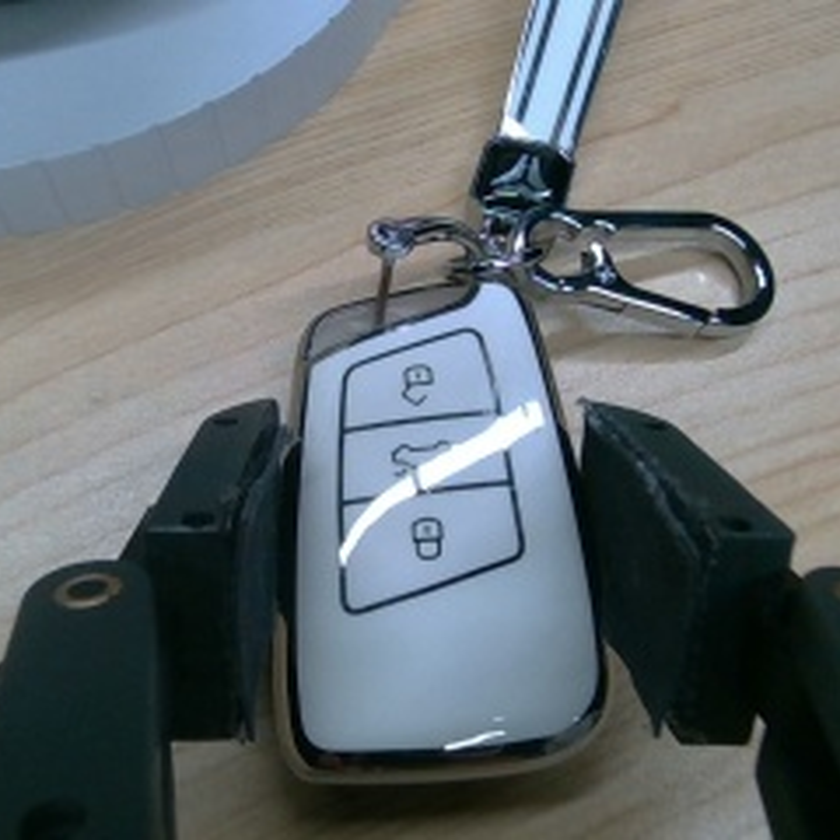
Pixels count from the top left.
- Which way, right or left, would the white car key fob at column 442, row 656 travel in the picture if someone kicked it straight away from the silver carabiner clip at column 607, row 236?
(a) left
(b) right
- (a)
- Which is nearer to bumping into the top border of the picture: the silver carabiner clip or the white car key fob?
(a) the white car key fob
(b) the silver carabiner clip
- (b)
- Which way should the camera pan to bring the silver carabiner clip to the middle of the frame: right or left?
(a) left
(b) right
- (b)
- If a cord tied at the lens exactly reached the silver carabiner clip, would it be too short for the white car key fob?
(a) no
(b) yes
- (a)
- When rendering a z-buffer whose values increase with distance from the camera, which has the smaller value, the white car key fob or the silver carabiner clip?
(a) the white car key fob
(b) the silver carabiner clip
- (a)
